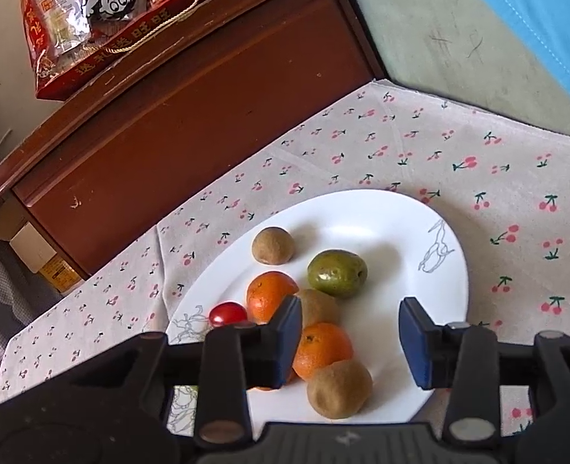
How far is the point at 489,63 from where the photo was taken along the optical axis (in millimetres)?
256

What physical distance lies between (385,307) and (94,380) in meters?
0.173

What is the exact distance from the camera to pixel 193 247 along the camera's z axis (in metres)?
0.375

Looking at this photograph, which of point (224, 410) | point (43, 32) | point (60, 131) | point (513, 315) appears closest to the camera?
point (224, 410)

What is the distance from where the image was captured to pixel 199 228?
1.315 ft

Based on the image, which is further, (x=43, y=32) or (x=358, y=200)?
(x=43, y=32)

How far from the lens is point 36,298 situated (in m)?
0.623

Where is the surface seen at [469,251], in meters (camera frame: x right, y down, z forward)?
(0.102, 0.012, 0.221)

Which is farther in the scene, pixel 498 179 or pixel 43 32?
pixel 43 32

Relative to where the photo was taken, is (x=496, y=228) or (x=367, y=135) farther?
(x=367, y=135)

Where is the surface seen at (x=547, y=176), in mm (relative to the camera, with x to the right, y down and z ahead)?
(152, -31, 213)

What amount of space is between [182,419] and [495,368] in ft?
0.644

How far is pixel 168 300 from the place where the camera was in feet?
1.113

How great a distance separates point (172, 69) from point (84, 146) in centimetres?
12.8

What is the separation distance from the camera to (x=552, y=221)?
0.199 m

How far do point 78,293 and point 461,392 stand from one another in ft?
1.547

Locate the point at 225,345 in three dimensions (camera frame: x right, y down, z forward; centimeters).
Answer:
(-1.3, 2.4, 8.8)

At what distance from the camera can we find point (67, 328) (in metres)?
0.411

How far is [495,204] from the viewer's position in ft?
0.755

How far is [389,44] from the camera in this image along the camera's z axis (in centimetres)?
40.7

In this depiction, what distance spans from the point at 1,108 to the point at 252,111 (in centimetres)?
65.4

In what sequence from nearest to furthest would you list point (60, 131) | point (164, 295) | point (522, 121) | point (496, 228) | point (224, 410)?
point (224, 410) < point (496, 228) < point (522, 121) < point (164, 295) < point (60, 131)

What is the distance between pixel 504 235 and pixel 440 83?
19.4 cm
